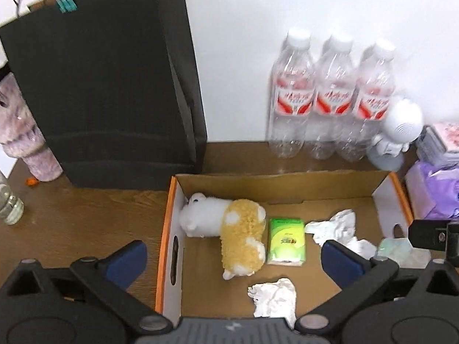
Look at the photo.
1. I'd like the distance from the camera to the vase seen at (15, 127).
Measured from the camera, the vase seen at (15, 127) is 33.8 cm away.
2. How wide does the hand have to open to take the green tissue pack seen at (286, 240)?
The green tissue pack seen at (286, 240) has a width of 5.1 cm.
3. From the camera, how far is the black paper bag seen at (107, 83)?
Looking through the camera, the black paper bag seen at (107, 83) is about 29.1 cm away.
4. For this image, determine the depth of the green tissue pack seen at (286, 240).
In this image, the depth of the green tissue pack seen at (286, 240) is roughly 36.2 cm.
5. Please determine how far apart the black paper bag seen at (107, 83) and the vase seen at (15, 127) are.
Going straight from the black paper bag seen at (107, 83) to the vase seen at (15, 127) covers 21.3 cm.
